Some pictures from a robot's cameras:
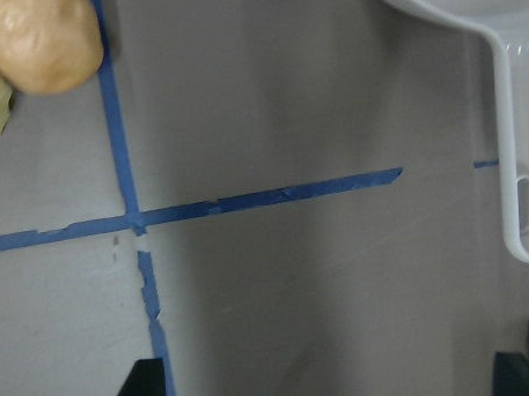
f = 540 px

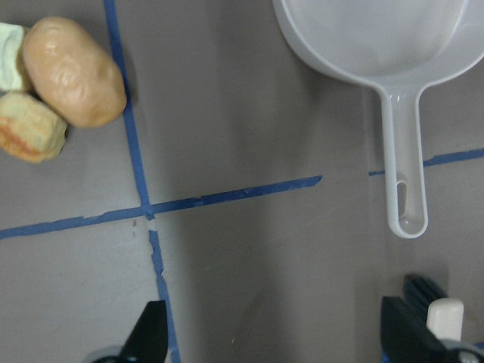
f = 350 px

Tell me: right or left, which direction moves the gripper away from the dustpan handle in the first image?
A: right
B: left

B

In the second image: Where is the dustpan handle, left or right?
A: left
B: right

B

